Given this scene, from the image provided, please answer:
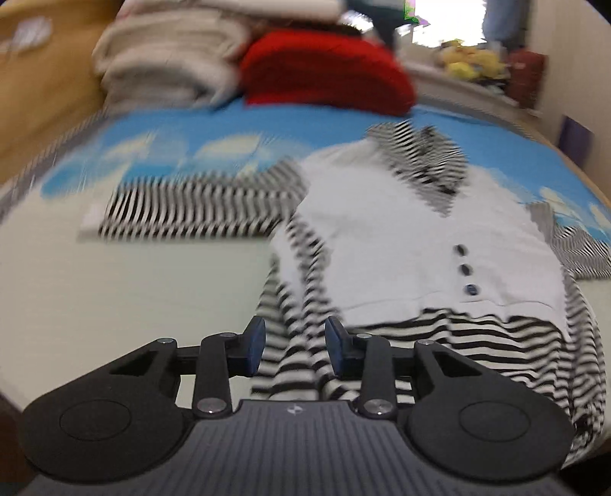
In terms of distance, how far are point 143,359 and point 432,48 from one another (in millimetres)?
1542

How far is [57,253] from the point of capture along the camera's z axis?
1.161 ft

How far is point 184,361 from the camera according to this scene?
8.4cm

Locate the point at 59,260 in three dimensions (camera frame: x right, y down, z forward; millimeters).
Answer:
(-401, 15, 344)

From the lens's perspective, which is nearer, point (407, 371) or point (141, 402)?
point (141, 402)

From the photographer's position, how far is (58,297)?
0.299 metres

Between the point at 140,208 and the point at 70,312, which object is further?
the point at 140,208

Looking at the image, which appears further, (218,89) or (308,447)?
(218,89)

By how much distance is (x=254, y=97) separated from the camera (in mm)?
687

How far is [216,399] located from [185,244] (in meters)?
0.332

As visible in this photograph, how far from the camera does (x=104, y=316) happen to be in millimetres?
289

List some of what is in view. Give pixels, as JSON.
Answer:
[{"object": "small garment", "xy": [401, 237]}]

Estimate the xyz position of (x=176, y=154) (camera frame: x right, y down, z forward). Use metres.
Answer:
(-0.254, -0.200, 0.518)

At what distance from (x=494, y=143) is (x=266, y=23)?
72.7 centimetres

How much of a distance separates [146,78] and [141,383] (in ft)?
3.519

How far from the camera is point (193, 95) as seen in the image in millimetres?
736

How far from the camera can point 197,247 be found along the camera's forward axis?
1.171ft

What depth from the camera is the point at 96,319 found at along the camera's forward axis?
28.5cm
